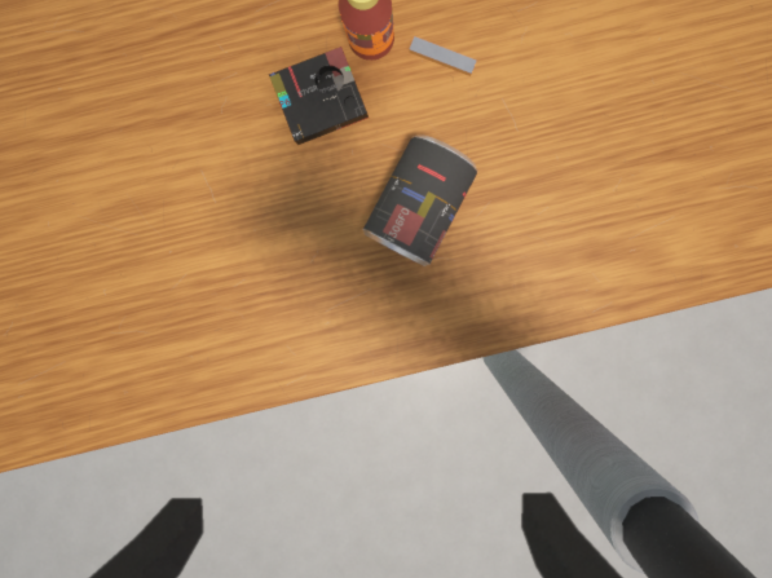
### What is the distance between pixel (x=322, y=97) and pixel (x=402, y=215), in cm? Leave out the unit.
16.1

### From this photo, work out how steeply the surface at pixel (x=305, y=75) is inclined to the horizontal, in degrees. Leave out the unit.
0

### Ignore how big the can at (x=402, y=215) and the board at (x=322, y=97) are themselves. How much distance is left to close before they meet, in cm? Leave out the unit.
5.6

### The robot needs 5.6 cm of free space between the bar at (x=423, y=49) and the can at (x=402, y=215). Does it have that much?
Yes.

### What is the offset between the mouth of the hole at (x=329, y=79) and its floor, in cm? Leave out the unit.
1.6

